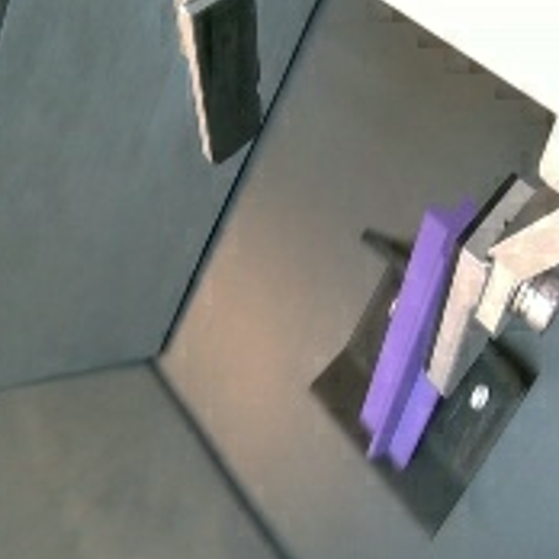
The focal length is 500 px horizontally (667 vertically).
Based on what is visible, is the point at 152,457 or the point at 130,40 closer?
the point at 130,40

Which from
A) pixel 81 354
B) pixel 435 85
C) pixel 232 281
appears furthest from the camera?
pixel 81 354

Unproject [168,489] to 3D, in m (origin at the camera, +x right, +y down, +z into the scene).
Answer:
(-0.101, 0.144, 0.452)

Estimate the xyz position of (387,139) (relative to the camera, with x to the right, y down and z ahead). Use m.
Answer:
(0.083, -0.081, 0.390)

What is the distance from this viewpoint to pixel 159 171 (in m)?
0.45

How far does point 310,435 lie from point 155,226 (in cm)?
19.9

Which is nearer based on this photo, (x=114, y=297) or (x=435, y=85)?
(x=435, y=85)

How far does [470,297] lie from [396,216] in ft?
0.92

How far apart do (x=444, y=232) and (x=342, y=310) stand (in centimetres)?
16.3

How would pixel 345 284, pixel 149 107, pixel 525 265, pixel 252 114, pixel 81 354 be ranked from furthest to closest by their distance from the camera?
pixel 81 354
pixel 149 107
pixel 345 284
pixel 252 114
pixel 525 265

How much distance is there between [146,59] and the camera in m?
0.42

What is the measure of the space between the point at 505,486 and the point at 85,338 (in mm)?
391

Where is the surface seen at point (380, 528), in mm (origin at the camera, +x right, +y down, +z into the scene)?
(80, 148, 382)

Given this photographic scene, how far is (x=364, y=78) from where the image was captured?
0.40 meters

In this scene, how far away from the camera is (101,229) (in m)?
0.47

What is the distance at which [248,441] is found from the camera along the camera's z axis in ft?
1.48

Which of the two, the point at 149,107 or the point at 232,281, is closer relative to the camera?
the point at 149,107

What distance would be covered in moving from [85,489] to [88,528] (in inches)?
1.10

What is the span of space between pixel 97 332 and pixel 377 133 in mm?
301

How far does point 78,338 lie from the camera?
0.50 metres

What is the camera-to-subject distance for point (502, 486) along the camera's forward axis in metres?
0.34

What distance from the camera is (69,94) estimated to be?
1.408ft

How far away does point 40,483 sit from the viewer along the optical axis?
0.46 metres
